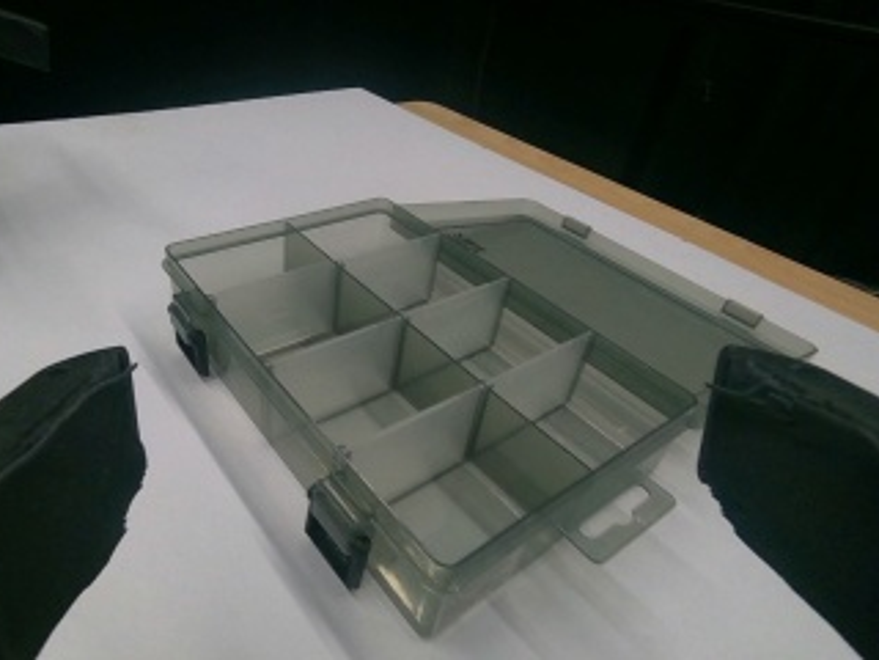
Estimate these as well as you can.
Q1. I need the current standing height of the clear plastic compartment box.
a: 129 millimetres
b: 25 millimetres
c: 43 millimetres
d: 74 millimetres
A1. c: 43 millimetres

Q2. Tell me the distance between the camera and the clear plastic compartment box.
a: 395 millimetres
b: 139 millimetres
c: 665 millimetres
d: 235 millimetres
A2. d: 235 millimetres

